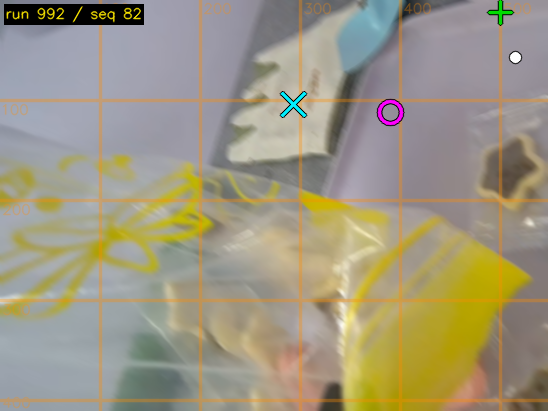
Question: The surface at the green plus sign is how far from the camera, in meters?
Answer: Approximately 0.166 m.

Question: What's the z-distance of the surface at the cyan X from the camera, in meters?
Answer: 0.371 m, roughly.

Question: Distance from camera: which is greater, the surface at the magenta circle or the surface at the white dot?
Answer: Looks like the surface at the magenta circle.

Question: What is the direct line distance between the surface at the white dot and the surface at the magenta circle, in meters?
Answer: That's roughly 0.084 m.

